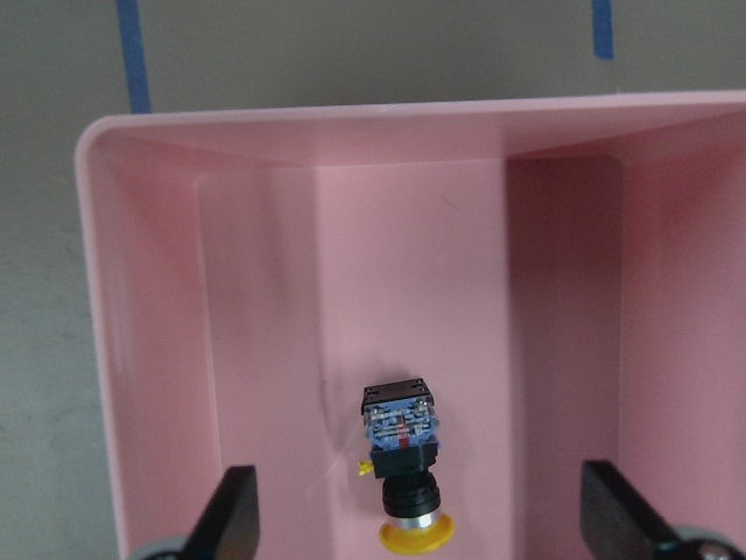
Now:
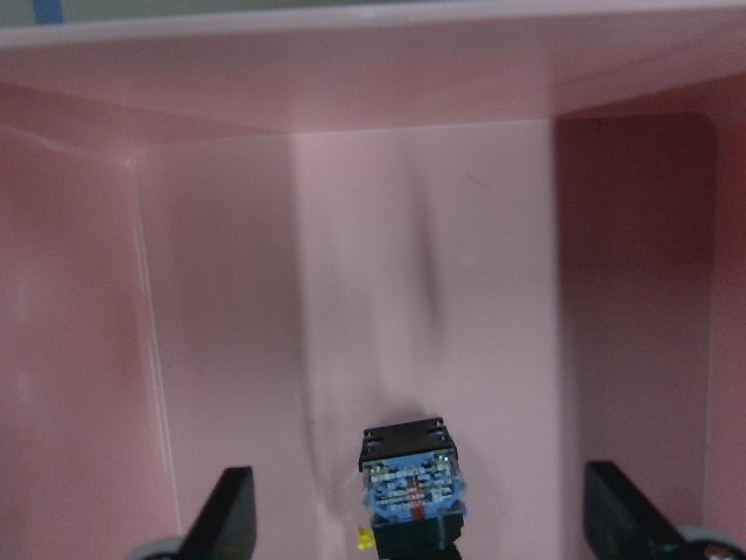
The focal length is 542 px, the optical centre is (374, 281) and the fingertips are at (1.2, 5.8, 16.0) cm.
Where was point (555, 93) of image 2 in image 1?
[505, 144]
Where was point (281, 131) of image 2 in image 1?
[307, 165]
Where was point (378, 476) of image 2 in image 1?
[375, 415]
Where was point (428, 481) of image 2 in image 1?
[412, 419]
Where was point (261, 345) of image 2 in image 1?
[288, 324]
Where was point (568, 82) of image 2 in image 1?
[515, 138]
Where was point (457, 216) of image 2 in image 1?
[434, 227]
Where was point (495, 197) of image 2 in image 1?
[462, 214]
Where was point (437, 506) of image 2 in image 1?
[418, 438]
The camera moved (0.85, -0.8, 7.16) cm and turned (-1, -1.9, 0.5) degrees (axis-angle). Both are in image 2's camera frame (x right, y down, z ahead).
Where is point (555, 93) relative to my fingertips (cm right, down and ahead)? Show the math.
Match in image 1: (505, 144)
Lens distortion: small
With the camera's turn undone = (505, 144) rotated by (1, 1.9, -0.5) degrees = (524, 131)
Parallax in y = 131 − 93 = 38 px
Pixels from centre = 131 − 281 = -150 px
Depth = (focal length × move down − pixels from centre × move ahead) / parallax = (542 × (-0.8) − (-150) × 7.16) / 38 = (-433.6 − (-1074)) / 38 = 640.4 / 38 = 16.9 cm
Right of the camera = (x − centre x) × depth / focal length = (555 − 374) × 16.9 / 542 = 5.6 cm
Down from the camera = (y − centre y) × depth / focal length = (93 − 281) × 16.9 / 542 = -5.9 cm
Offset = (right, down, depth) − fingertips = (5.6, -5.9, 16.9) − (1.2, 5.8, 16.0) = (4.4, -11.7, 0.9) cm
Between the fingers? no
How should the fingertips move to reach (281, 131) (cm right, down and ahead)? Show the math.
Match in image 1: (307, 165)
Lens distortion: small
With the camera's turn undone = (307, 165) rotated by (1, 1.9, -0.5) degrees = (324, 156)
Parallax in x = 324 − 281 = 43 px
Pixels from centre = 324 − 374 = -50 px
Depth = (focal length × move right − pixels from centre × move ahead) / parallax = (542 × 0.85 − (-50) × 7.16) / 43 = (460.7 − (-358)) / 43 = 818.7 / 43 = 19.0 cm
Right of the camera = (x − centre x) × depth / focal length = (281 − 374) × 19.0 / 542 = -3.3 cm
Down from the camera = (y − centre y) × depth / focal length = (131 − 281) × 19.0 / 542 = -5.3 cm
Offset = (right, down, depth) − fingertips = (-3.3, -5.3, 19.0) − (1.2, 5.8, 16.0) = (-4.5, -11.1, 3.0) cm
Between the fingers? no
